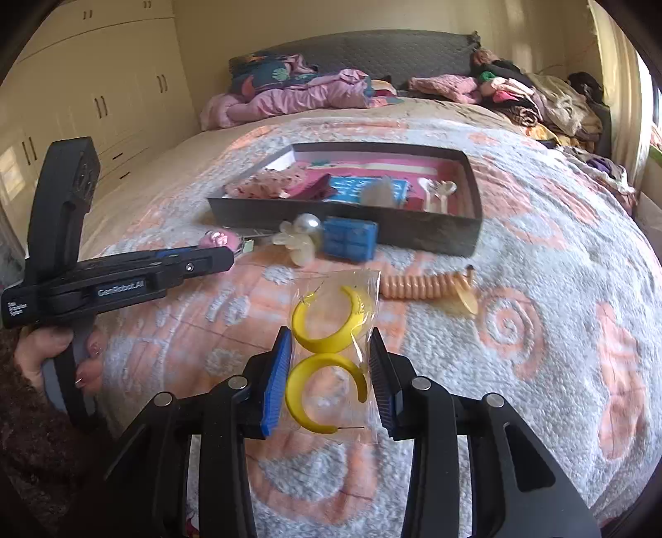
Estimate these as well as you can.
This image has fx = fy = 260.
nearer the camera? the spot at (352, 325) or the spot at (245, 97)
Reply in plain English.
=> Closer: the spot at (352, 325)
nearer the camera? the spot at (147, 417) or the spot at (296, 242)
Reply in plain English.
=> Closer: the spot at (147, 417)
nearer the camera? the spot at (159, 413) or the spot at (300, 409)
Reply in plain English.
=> Closer: the spot at (159, 413)
